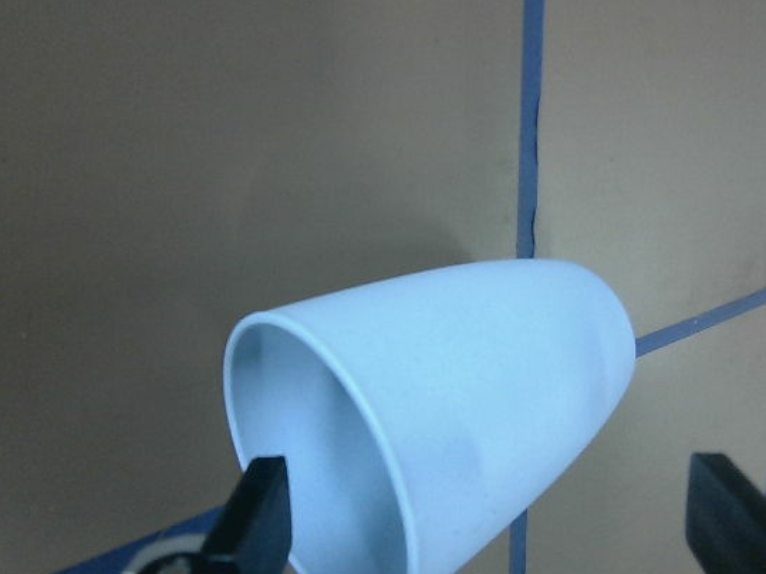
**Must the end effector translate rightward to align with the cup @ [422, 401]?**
No.

